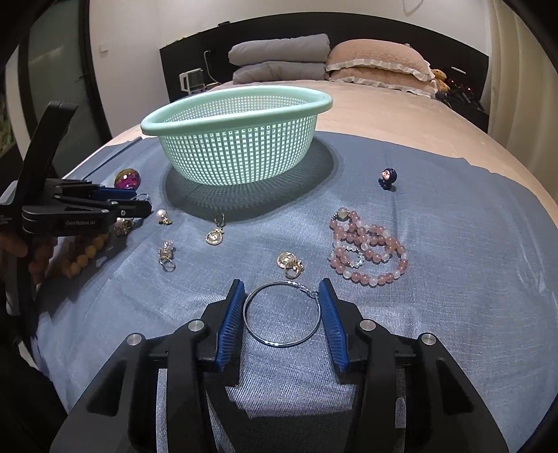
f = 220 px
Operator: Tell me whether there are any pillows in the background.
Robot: Yes, there are.
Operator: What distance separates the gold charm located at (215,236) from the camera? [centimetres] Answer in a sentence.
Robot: Relative to the camera, the gold charm located at (215,236) sits at a depth of 16.5 cm.
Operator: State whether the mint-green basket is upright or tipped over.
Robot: The basket is upright.
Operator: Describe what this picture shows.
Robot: A gripper with blue-tipped fingers is at a thin metal hoop on a blue-grey cloth scattered with jewelry, with a mint-green basket, a second gripper at the left and a bed with pillows behind.
